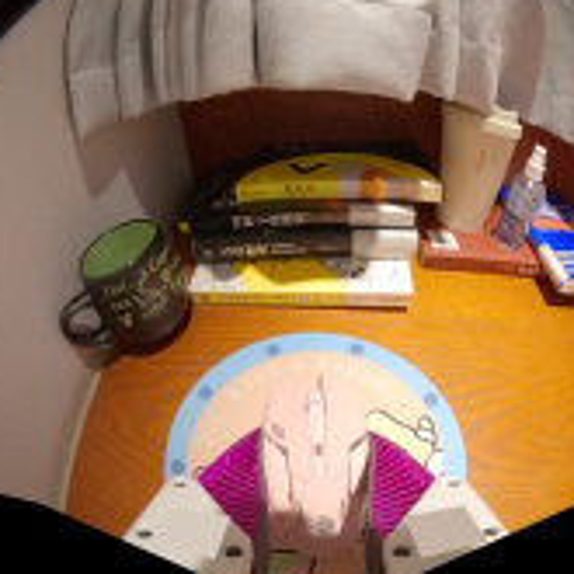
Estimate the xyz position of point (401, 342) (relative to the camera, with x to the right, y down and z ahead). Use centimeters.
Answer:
(9.9, 4.7, 24.6)

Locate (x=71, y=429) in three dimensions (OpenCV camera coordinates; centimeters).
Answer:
(-20.5, 12.4, 20.2)

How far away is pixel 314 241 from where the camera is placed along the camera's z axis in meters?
0.279

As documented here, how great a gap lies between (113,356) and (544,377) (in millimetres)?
422

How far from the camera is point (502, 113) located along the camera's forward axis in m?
0.201

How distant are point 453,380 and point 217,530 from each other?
0.216 m

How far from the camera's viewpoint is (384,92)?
14.2cm

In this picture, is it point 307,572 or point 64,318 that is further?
point 64,318

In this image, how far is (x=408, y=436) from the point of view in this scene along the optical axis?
185 millimetres

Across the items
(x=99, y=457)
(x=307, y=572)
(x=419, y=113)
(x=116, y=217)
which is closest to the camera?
(x=307, y=572)

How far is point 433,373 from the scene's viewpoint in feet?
0.723

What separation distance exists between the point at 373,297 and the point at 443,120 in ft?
0.682

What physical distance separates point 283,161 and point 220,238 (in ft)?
0.389

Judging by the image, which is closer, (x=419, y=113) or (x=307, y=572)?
(x=307, y=572)

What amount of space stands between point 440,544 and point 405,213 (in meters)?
0.260

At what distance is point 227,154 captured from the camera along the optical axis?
1.358 ft

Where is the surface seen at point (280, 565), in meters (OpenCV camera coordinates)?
(-0.009, 0.173, 0.129)

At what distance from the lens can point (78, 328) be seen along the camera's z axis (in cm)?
22.5

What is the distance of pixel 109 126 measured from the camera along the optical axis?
0.238 meters

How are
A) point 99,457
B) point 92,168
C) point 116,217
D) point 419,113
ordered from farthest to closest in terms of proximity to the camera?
point 419,113 → point 116,217 → point 92,168 → point 99,457

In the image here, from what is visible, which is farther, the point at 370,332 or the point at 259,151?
the point at 259,151

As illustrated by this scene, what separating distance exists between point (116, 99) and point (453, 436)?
0.408 m

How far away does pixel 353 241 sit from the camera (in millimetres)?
273
